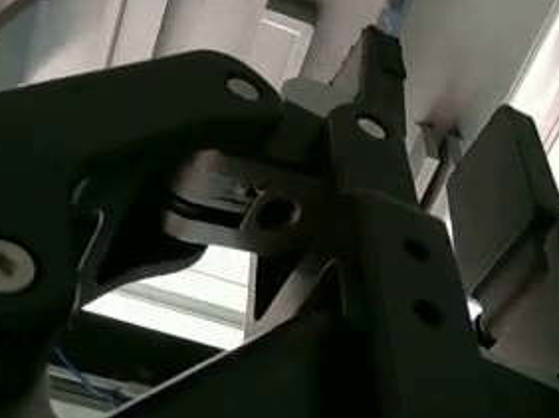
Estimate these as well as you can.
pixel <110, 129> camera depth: 0.096 meters
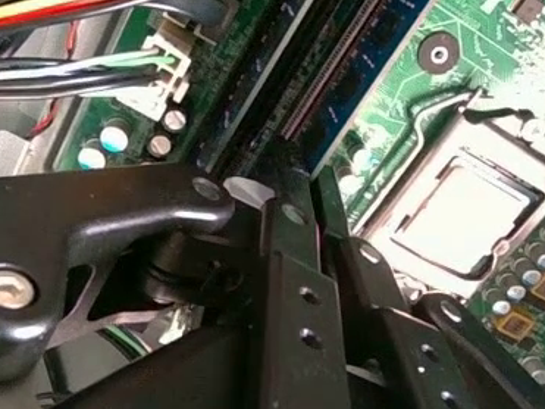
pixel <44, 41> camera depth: 0.171 meters
